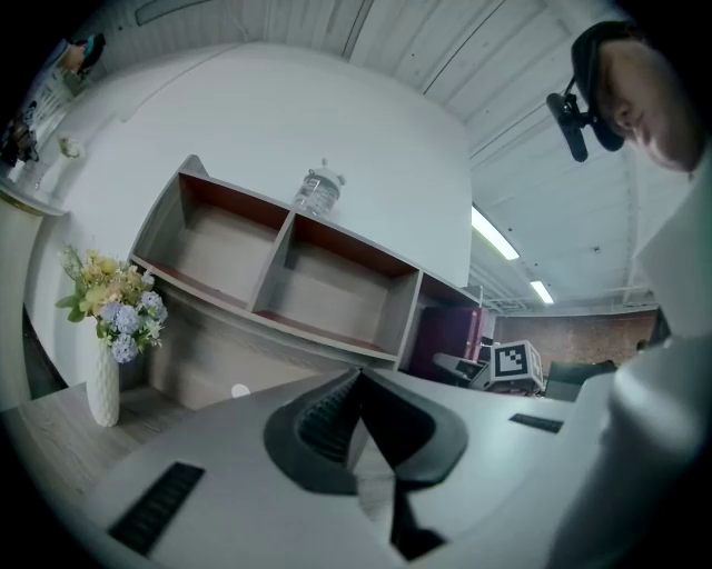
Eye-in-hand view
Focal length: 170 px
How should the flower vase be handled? Grip the white vase gently around its body and keep it upright, without squeezing the flowers.
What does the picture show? A fisheye view past a dark gripper shows a desk with open shelves, a vase of flowers, a clear container on top, and a person wearing a dark cap at the upper right.
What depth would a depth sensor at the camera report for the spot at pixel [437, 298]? 52.1 cm
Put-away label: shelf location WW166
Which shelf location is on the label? The label gives shelf location WW166.
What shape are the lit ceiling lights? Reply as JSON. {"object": "ceiling lights", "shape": "long, narrow rectangle"}
